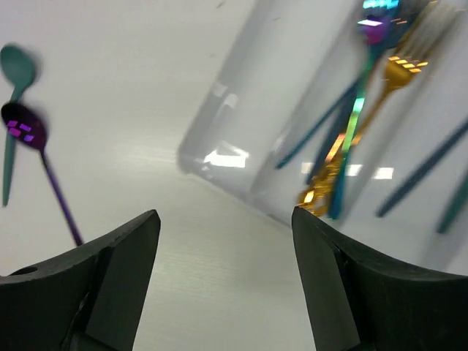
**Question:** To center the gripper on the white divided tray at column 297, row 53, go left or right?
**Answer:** Right

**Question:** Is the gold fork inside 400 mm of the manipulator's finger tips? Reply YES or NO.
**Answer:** YES

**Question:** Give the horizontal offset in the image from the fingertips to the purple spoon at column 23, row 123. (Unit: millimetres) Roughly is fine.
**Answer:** 231 mm left

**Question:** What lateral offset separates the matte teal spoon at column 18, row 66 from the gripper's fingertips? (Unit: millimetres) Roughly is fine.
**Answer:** 241 mm left

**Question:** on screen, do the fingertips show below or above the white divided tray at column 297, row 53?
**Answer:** Below

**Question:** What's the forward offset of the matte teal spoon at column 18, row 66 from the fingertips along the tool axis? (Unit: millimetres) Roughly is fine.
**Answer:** Approx. 227 mm

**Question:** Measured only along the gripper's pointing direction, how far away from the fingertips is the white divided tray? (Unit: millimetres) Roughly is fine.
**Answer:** Approx. 183 mm

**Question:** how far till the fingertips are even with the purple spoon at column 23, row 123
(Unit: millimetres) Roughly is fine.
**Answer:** Approx. 172 mm

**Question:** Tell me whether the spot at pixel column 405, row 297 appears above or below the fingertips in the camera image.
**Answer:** Below

